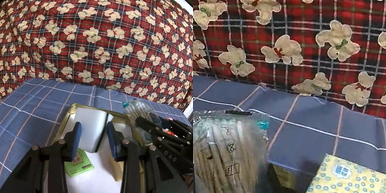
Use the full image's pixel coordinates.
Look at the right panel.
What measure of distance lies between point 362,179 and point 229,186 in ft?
0.47

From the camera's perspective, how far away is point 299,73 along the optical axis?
1.361 ft

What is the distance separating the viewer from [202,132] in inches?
4.52

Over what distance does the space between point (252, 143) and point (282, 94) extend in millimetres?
314

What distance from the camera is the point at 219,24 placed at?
38.9 centimetres

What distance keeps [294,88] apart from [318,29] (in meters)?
0.13

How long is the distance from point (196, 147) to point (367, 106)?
37.8 cm

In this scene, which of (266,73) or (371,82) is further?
(266,73)

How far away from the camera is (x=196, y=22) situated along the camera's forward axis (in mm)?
391

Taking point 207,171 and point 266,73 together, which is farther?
point 266,73

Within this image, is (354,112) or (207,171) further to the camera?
(354,112)

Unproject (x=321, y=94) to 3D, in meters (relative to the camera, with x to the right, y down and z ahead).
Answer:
(0.064, -0.004, 0.435)

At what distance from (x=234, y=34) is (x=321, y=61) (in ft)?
0.55

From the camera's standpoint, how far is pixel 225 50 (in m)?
0.42

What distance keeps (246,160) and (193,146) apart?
0.03 meters

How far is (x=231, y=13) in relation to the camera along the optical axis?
0.38 metres

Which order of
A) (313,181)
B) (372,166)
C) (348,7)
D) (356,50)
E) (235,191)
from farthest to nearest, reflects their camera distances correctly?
(356,50) > (348,7) > (372,166) > (313,181) > (235,191)

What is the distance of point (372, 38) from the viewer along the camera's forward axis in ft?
1.15

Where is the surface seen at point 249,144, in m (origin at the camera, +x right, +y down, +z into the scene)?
(-0.021, 0.026, 0.117)

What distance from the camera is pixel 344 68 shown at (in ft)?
1.28

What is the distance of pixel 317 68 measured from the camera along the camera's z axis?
15.79 inches

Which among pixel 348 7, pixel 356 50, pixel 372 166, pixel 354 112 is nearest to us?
pixel 372 166

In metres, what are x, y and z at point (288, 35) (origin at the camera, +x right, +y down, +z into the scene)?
(0.001, -0.106, 0.378)
